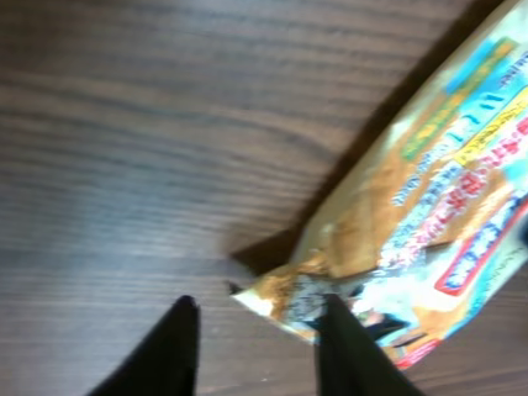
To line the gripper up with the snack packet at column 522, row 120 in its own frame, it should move 9.7 cm to the right and 2.8 cm up.
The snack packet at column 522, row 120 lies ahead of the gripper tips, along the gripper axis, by 6.5 cm.
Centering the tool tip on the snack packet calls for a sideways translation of 9.7 cm to the right.
